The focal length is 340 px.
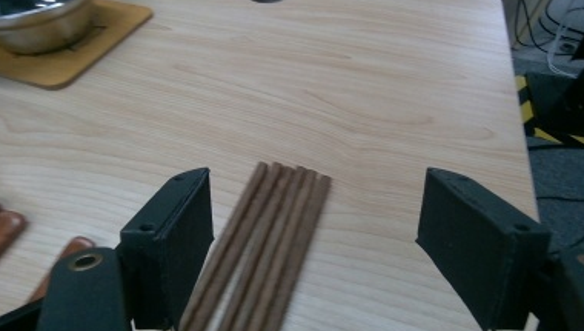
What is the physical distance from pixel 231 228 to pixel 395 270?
0.091m

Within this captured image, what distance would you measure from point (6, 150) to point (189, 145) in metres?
0.125

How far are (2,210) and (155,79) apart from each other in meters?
0.140

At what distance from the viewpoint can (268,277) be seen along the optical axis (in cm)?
16.7

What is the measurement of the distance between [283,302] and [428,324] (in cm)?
7.0

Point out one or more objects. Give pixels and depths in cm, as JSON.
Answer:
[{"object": "chopsticks", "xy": [271, 244], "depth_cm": 17.8}]

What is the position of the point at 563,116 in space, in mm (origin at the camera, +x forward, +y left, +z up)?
(1084, -878, 159)

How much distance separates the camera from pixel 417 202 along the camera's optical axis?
202 millimetres

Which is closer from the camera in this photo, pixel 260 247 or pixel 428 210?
pixel 428 210

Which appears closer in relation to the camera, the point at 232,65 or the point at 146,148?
the point at 146,148

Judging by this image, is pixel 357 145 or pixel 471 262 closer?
pixel 471 262

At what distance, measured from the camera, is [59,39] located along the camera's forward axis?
0.283 meters

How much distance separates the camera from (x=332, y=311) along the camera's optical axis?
16.3 centimetres

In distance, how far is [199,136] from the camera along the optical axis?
0.771ft

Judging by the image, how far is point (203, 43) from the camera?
309mm

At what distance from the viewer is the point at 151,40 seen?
312 mm

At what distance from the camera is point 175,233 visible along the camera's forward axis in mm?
72

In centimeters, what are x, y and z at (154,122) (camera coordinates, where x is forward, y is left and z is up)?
(24.3, 10.1, 3.2)
